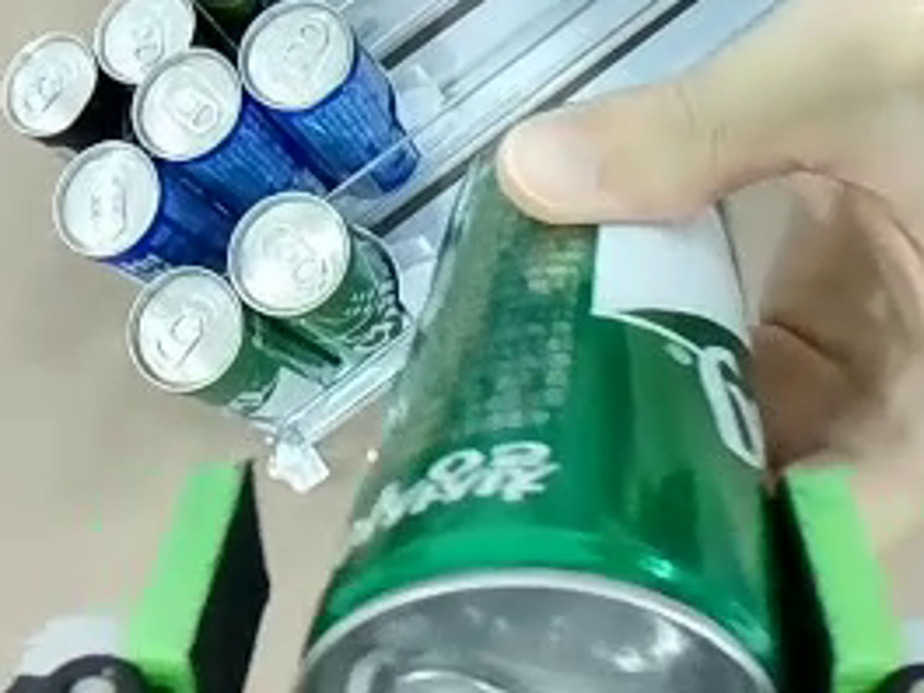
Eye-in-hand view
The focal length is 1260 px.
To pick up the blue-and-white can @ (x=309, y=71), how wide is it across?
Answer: About 0.049 metres
